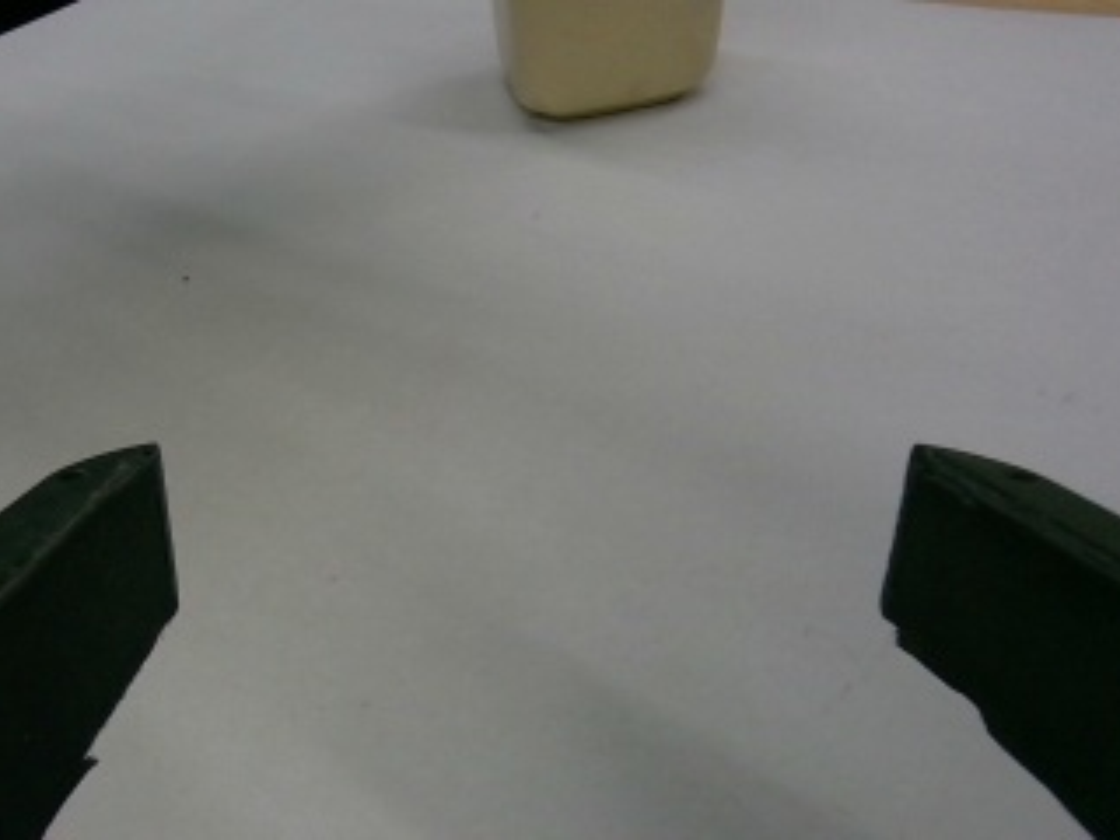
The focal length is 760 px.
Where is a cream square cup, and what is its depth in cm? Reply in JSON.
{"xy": [600, 57], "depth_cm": 28.5}
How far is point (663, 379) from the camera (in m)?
0.203
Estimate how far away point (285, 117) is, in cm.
35.5
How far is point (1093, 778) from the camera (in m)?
0.068
